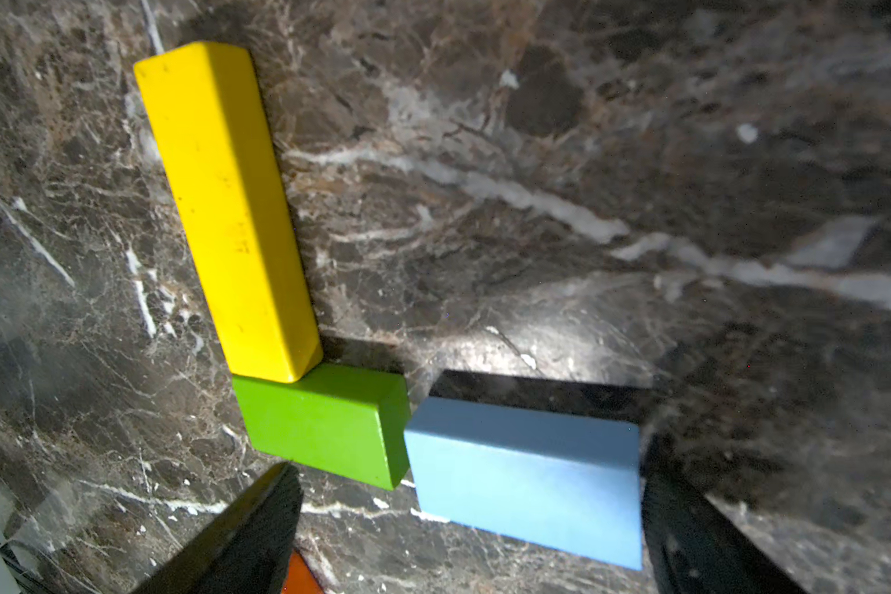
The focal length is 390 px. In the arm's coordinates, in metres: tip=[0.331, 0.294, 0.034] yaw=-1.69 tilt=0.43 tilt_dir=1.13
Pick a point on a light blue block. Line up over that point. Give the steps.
Light blue block: pixel (533, 476)
Where the gripper would land: (476, 464)
Offset right in the picture: about 0.014 m
Offset up in the picture: about 0.002 m
Picture right, in the arm's axes = (cos(yaw), sin(yaw)) = (cos(-1.69), sin(-1.69)) = (-0.119, -0.993)
Picture up, in the arm's axes = (-sin(yaw), cos(yaw)) = (0.993, -0.119)
Move = offset right * picture right + offset up * picture up = 0.014 * (-0.119, -0.993) + 0.002 * (0.993, -0.119) = (0.000, -0.014) m
Target = tip + move = (0.331, 0.294) + (0.000, -0.014) = (0.331, 0.280) m
Distance to move = sqrt(0.000^2 + (-0.014)^2) = 0.014 m
Lined up before moving (within 0.02 m)? 0.014 < 0.02, so yes
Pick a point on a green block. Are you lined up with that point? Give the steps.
Green block: pixel (328, 421)
Where the gripper would land: (476, 464)
Offset right in the picture: about -0.047 m
Offset up in the picture: about -0.004 m
Picture right, in the arm's axes = (cos(yaw), sin(yaw)) = (cos(-1.69), sin(-1.69)) = (-0.119, -0.993)
Picture up, in the arm's axes = (-sin(yaw), cos(yaw)) = (0.993, -0.119)
Move = offset right * picture right + offset up * picture up = -0.047 * (-0.119, -0.993) + (-0.004) * (0.993, -0.119) = (0.002, 0.047) m
Target = tip + move = (0.331, 0.294) + (0.002, 0.047) = (0.333, 0.341) m
Distance to move = sqrt(0.002^2 + 0.047^2) = 0.047 m
Lined up (within 0.02 m)? 0.047 >= 0.02, so no
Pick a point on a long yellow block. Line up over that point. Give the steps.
Long yellow block: pixel (197, 83)
Where the gripper would land: (476, 464)
Offset right in the picture: about -0.074 m
Offset up in the picture: about 0.084 m
Picture right, in the arm's axes = (cos(yaw), sin(yaw)) = (cos(-1.69), sin(-1.69)) = (-0.119, -0.993)
Picture up, in the arm's axes = (-sin(yaw), cos(yaw)) = (0.993, -0.119)
Move = offset right * picture right + offset up * picture up = -0.074 * (-0.119, -0.993) + 0.084 * (0.993, -0.119) = (0.092, 0.063) m
Target = tip + move = (0.331, 0.294) + (0.092, 0.063) = (0.423, 0.357) m
Distance to move = sqrt(0.092^2 + 0.063^2) = 0.112 m
Lined up before moving (within 0.02 m)? 0.112 >= 0.02, so no
